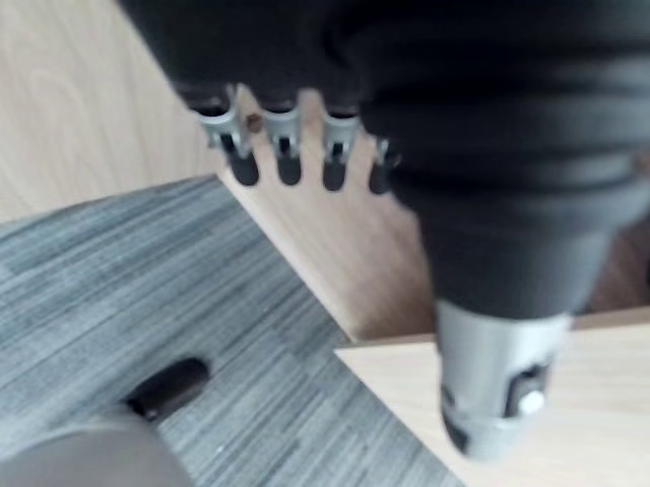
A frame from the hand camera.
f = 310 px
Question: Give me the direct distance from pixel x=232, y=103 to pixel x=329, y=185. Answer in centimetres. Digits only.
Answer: 7.1

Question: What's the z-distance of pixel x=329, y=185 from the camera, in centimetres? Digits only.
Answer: 16.2

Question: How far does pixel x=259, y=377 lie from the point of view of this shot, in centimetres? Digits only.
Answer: 55.3

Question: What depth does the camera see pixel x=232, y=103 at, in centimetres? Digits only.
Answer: 9.9

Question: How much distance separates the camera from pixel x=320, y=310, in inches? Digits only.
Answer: 25.3

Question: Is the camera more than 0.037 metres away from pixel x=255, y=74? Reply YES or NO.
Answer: YES

